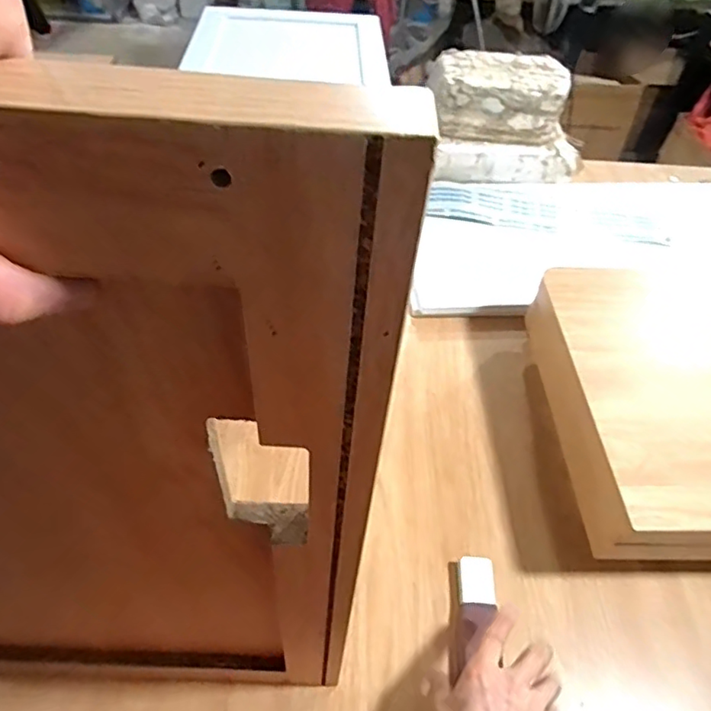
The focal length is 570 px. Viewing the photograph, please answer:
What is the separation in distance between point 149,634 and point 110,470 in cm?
30.7

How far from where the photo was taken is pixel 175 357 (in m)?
0.21

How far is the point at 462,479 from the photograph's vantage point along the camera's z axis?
2.387 ft

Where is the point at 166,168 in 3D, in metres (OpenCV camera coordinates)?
(-0.045, -0.044, 0.135)

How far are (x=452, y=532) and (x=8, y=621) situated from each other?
45.5 cm

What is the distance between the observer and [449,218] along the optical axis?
1048 mm

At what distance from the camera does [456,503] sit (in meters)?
0.70

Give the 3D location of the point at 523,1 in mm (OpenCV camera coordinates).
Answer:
(663, -1394, 2236)

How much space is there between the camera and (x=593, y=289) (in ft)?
2.46

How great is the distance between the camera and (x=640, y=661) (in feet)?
1.99

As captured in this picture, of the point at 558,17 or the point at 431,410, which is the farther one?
the point at 558,17

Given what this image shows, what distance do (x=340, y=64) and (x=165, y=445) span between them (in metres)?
0.97

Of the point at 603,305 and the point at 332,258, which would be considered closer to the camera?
the point at 332,258

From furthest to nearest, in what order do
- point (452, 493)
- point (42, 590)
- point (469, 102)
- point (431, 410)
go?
point (469, 102) > point (431, 410) > point (452, 493) > point (42, 590)

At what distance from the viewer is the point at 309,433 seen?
0.737 ft

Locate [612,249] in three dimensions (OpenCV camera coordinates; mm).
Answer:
(459, -190, 1014)

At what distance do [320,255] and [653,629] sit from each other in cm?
66.4

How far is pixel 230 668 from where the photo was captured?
547mm

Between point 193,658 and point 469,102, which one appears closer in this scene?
point 193,658

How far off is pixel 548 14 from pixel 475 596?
196.8 cm

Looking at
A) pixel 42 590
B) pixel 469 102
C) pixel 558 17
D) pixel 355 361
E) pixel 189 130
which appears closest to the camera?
pixel 189 130

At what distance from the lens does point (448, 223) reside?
1.04m

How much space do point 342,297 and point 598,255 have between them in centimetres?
95.2
